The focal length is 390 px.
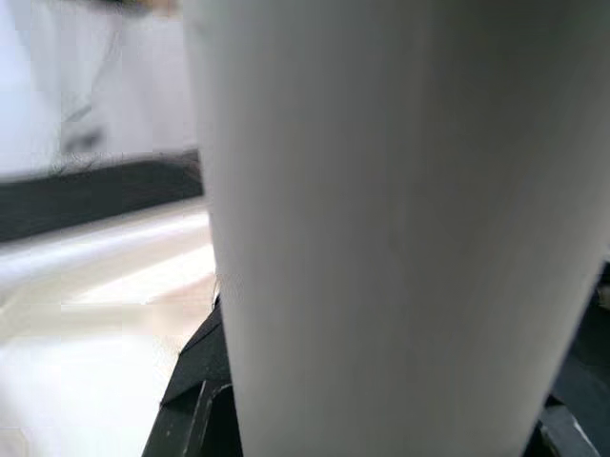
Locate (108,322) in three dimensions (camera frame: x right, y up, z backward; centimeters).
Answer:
(-16.5, -8.1, -32.3)

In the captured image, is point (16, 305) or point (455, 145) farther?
point (16, 305)

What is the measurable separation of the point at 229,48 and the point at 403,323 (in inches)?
1.71

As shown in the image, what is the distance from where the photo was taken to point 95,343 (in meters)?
0.31

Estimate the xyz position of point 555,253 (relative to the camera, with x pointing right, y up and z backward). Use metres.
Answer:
(0.034, -0.004, -0.052)

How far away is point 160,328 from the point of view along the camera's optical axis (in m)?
0.33

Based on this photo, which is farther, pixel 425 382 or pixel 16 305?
pixel 16 305

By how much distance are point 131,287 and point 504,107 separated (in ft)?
1.21

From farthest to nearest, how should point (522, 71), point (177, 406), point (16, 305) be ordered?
point (16, 305), point (177, 406), point (522, 71)

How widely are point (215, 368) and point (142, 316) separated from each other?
300 mm

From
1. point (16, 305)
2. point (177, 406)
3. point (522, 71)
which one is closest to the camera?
point (522, 71)

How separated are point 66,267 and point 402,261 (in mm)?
376

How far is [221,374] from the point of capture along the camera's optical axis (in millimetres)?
67

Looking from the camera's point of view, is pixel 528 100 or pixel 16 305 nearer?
pixel 528 100

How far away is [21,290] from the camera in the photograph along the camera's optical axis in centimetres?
32.2

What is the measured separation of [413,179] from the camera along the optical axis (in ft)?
0.16

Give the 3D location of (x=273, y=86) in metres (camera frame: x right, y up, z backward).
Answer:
(-0.004, 0.018, -0.049)

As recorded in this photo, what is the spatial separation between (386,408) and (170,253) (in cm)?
37.8

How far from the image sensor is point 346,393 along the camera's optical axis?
0.196 ft

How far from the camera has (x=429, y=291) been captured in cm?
5.1

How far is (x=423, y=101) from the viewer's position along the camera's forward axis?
0.150ft

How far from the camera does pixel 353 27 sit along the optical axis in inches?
1.75

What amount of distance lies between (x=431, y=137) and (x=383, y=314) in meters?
0.02
